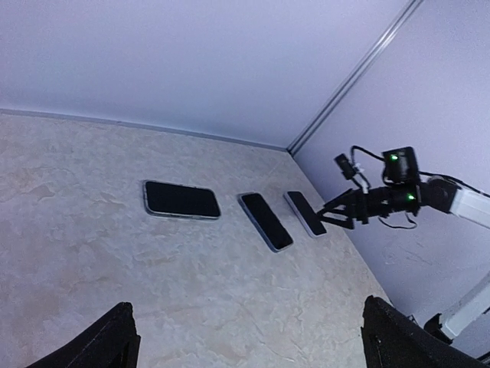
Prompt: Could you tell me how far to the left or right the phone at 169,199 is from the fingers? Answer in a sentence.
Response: Seen from the wrist camera, the phone at 169,199 is offset from the fingertips by 13.6 centimetres to the left.

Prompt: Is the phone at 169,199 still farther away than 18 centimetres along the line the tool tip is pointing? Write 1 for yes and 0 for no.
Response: 1

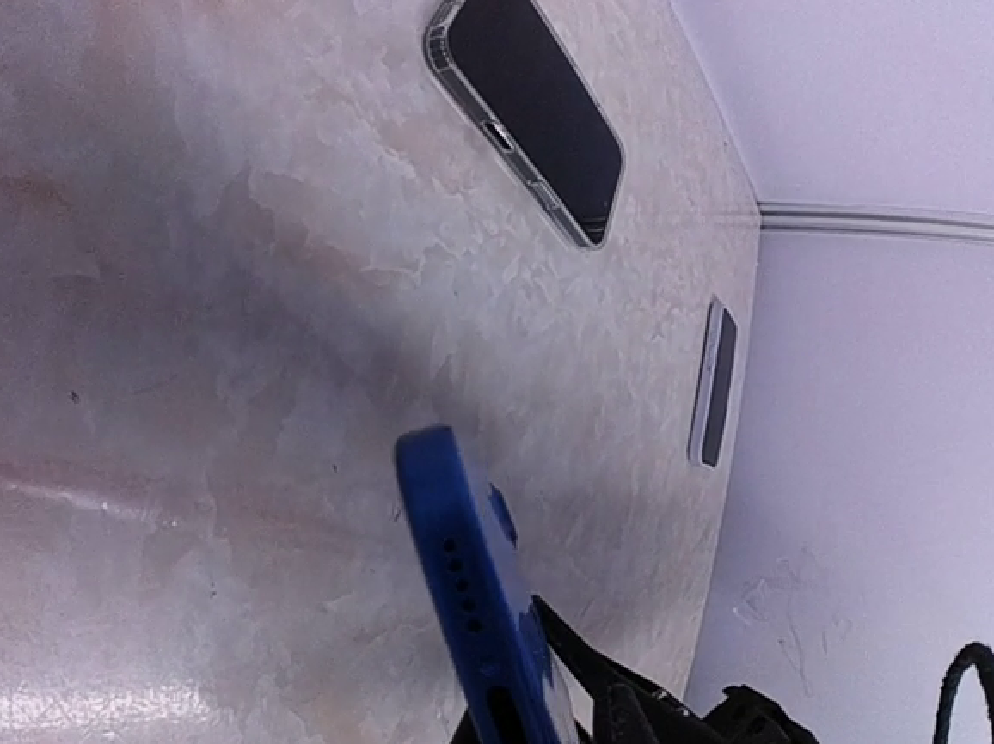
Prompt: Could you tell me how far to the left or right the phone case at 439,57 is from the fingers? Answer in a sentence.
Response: Seen from the wrist camera, the phone case at 439,57 is offset from the fingertips by 3.8 centimetres to the left.

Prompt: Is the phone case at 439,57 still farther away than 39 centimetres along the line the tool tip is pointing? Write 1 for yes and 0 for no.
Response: 0

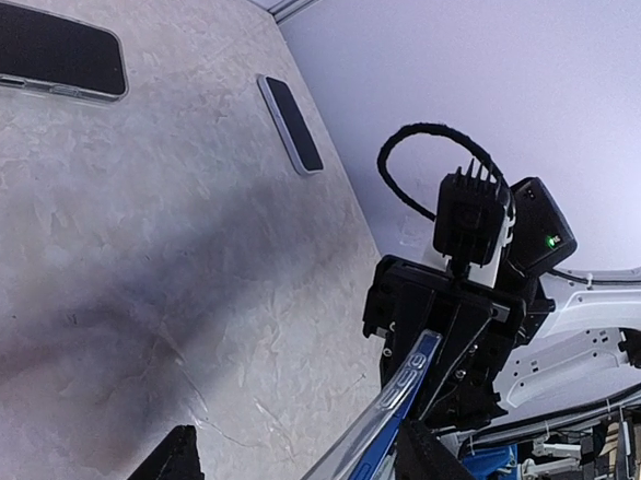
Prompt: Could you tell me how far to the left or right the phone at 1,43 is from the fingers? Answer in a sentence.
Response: Seen from the wrist camera, the phone at 1,43 is offset from the fingertips by 19.2 centimetres to the left.

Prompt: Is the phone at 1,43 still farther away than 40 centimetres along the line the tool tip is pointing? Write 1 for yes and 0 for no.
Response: 0

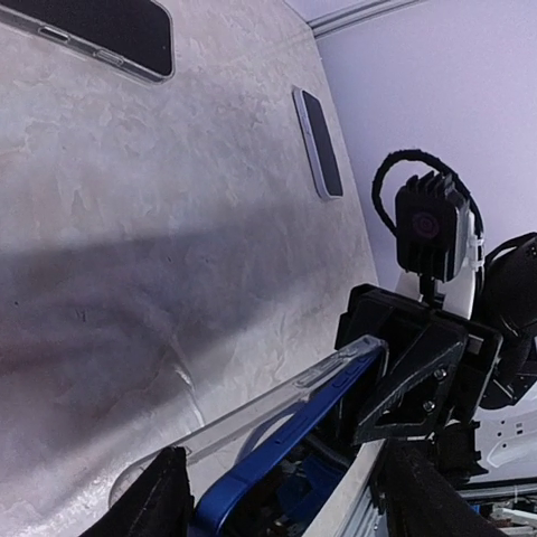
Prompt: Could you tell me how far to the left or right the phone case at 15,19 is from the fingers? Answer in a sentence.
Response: Seen from the wrist camera, the phone case at 15,19 is offset from the fingertips by 14.2 centimetres to the left.

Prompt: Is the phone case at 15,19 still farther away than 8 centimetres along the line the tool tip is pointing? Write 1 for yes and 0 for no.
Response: 1

